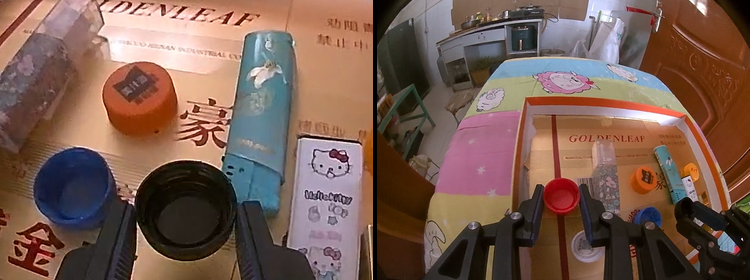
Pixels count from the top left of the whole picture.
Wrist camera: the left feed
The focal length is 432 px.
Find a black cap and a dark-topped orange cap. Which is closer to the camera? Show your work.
Black cap: pixel (187, 209), depth ≈ 13.1 cm
Dark-topped orange cap: pixel (139, 97), depth ≈ 17.0 cm
Compare the depths: 13.1 < 17.0
Closer to the camera: black cap
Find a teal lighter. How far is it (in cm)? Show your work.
Position in the image: (260, 113)
Opposite edges: (230, 120), (289, 127)
Size in the image = √((289 − 230)² + (127 − 120)²) = 59 px
True size ≈ 2.3 cm
Depth = focal length × true size / size in the image = 432 × 2.3 / 59 = 16.8 cm
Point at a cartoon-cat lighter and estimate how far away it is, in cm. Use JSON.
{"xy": [326, 207], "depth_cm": 13.5}
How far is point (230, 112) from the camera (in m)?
0.18
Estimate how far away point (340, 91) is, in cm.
17.8
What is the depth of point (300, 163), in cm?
14.7
